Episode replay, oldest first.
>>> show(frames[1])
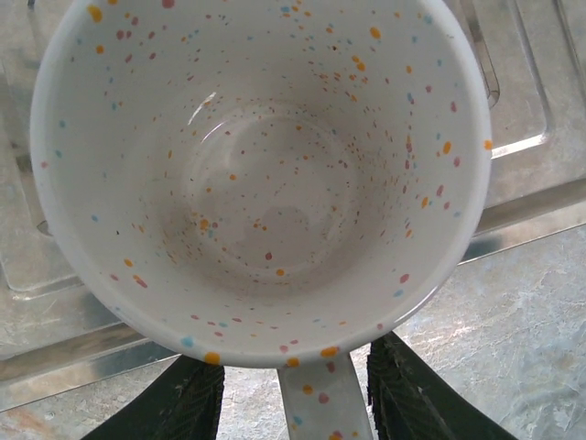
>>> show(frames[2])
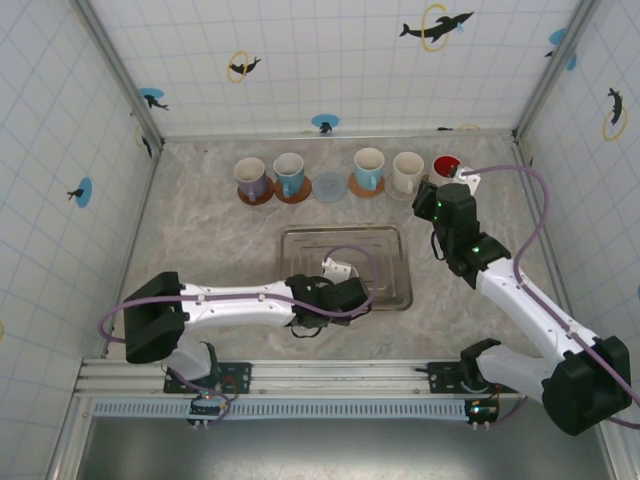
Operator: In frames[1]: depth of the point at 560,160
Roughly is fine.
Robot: Somewhere near 17 centimeters.
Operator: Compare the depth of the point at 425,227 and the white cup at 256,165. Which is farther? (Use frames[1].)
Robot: The white cup at 256,165, I'd say.
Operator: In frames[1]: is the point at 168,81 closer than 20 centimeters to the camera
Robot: Yes
